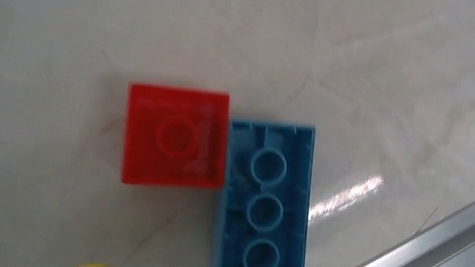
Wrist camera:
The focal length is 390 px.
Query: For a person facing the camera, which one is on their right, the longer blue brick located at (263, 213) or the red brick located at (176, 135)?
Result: The red brick
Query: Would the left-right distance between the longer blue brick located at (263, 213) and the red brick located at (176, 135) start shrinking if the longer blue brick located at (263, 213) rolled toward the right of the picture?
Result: No
